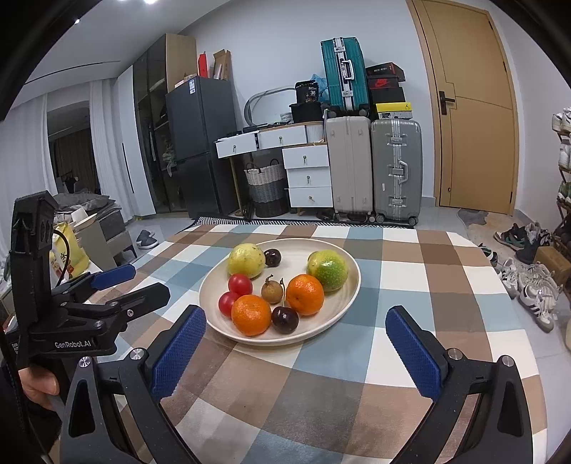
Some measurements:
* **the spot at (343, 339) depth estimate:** 0.20m
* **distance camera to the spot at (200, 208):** 2.10m
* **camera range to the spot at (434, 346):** 0.07m
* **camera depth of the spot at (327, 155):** 1.42m
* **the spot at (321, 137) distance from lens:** 1.43m
